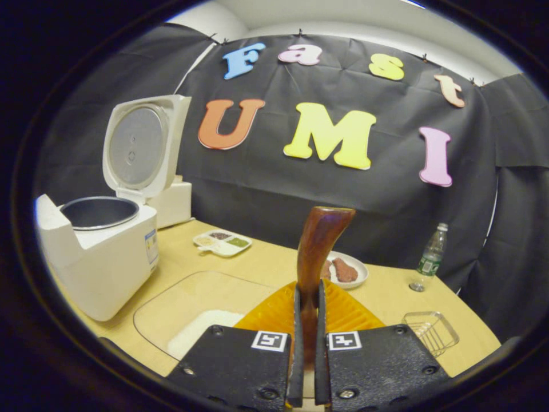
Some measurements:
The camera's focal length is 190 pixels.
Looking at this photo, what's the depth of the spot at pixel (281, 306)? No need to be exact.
100 mm.

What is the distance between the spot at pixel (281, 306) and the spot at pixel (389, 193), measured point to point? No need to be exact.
690 mm.

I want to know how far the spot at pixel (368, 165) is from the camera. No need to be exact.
640 mm.

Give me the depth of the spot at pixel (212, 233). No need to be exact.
628 mm.

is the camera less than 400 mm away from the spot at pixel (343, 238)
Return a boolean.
False

